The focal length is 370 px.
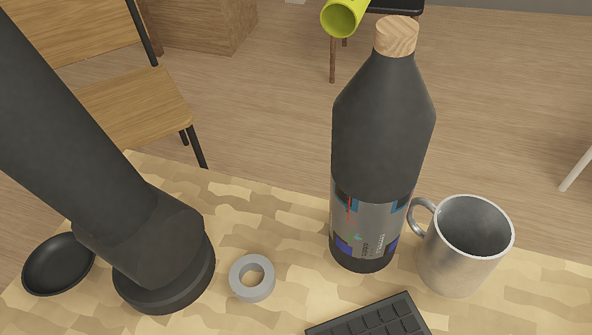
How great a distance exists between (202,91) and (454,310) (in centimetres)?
192.5

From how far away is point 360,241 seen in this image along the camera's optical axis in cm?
41.2

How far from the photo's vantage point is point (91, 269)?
49.6 centimetres

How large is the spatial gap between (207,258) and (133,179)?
16.5 centimetres

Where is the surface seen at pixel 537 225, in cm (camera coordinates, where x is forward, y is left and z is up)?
(145.9, -94.6, -22.8)

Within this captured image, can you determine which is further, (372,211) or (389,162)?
(372,211)

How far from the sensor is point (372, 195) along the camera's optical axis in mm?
344

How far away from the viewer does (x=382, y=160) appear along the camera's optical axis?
1.007 ft

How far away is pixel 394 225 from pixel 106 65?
2.438m

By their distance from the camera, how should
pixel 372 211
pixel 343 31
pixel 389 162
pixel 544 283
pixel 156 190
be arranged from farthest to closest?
pixel 343 31
pixel 544 283
pixel 156 190
pixel 372 211
pixel 389 162

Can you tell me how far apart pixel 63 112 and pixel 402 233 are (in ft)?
1.358

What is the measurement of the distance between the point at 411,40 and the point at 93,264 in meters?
0.479

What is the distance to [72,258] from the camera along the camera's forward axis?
50.3 cm

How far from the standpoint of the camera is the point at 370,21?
2.515 metres

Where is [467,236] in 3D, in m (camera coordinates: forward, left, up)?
(0.469, -0.215, -0.087)

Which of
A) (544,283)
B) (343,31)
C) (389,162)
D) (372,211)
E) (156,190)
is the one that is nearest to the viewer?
(389,162)

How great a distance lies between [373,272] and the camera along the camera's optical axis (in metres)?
0.471

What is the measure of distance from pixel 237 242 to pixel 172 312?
116 millimetres

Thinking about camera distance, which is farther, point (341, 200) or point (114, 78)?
point (114, 78)

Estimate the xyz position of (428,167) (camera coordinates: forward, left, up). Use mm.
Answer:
(1678, -598, 2)

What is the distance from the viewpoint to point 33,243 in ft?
5.016

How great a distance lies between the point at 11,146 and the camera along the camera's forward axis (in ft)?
0.774

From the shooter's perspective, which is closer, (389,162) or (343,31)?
(389,162)
